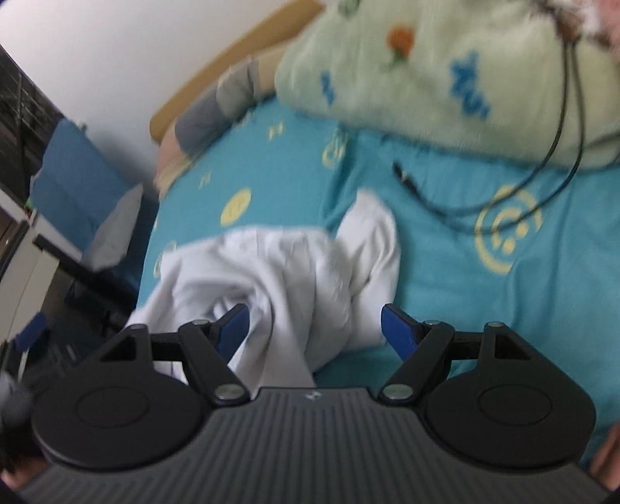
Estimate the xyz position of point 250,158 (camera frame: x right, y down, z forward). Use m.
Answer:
(-0.129, -0.166, 0.551)

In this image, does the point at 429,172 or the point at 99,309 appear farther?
the point at 99,309

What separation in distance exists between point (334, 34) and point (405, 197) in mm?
257

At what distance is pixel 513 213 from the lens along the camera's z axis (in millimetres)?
218

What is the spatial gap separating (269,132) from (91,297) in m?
1.014

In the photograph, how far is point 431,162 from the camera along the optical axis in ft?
1.028

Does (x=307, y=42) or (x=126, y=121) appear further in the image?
(x=126, y=121)

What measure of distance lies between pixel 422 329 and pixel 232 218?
399 mm

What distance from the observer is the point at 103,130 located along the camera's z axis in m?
1.015

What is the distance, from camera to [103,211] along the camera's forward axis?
1070 millimetres

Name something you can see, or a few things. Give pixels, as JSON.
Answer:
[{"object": "white garment", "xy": [295, 271]}, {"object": "thin black cable", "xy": [427, 203]}]

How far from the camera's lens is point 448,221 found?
0.270 meters

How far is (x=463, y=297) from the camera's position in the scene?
0.214 metres

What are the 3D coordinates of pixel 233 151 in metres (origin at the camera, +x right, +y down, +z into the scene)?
(-0.189, -0.207, 0.626)

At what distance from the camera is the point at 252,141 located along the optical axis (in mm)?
602

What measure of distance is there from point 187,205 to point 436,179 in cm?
52.1

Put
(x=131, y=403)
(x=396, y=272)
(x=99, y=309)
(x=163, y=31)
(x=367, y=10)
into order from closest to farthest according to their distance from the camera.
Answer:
(x=131, y=403) → (x=396, y=272) → (x=367, y=10) → (x=163, y=31) → (x=99, y=309)

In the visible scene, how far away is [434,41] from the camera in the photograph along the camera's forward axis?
0.220 m
